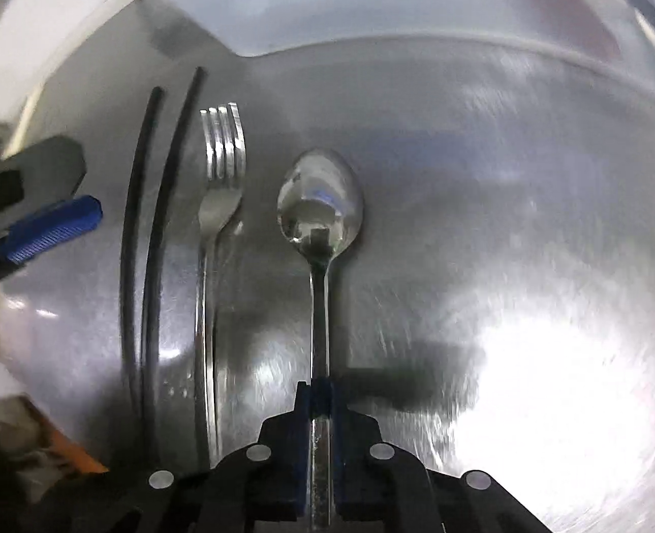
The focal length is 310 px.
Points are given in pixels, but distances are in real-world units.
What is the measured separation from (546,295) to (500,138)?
0.277ft

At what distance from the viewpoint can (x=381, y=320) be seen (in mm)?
150

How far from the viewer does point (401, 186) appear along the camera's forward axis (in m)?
0.155

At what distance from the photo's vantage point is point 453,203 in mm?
144

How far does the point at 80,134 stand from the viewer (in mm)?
229

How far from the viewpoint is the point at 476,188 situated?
14.3 cm

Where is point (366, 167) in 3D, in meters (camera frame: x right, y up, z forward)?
(0.021, 0.053, 0.161)

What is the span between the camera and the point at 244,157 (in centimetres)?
18.0

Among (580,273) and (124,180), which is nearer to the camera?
(580,273)

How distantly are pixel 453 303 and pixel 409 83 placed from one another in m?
0.124

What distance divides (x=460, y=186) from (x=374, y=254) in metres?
0.056

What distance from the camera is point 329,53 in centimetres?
16.4

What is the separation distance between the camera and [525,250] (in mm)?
133

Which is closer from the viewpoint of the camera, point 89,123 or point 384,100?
point 384,100

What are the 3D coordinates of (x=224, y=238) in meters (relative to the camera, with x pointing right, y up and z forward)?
(-0.061, 0.018, 0.180)

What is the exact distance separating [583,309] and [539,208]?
5.7 centimetres

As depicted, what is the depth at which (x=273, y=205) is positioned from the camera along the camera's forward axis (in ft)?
0.571

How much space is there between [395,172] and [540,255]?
0.086 m

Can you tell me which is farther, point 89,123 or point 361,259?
point 89,123

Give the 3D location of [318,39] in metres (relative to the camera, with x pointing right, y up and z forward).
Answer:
(-0.004, 0.147, 0.163)

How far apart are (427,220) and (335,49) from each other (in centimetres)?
12.3
